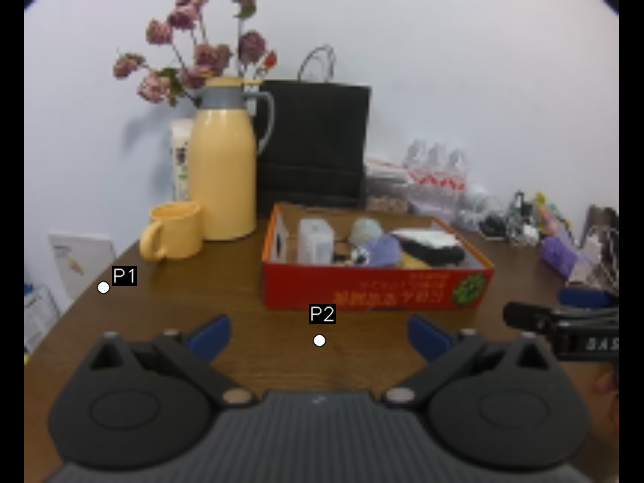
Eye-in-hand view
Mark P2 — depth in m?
~0.313 meters.

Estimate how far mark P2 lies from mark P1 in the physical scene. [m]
~0.349 meters.

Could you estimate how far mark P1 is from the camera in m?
~0.340 meters.

